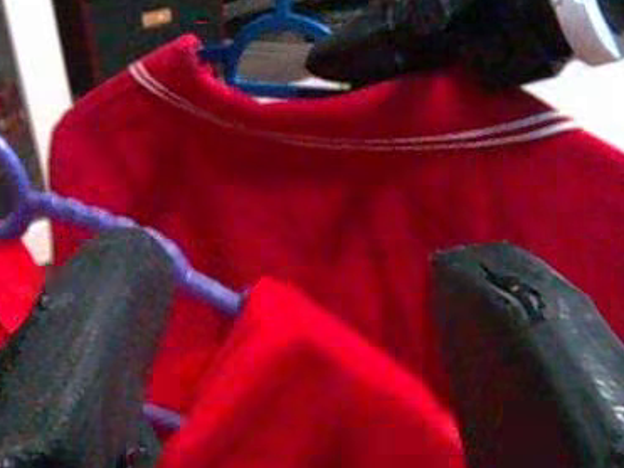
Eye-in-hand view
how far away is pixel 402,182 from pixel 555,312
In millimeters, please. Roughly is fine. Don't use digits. Two hundred five millimetres
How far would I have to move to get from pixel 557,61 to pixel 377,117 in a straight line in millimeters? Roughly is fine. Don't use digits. Sixty-five millimetres
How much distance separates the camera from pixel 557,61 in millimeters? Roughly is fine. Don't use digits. Two hundred forty millimetres
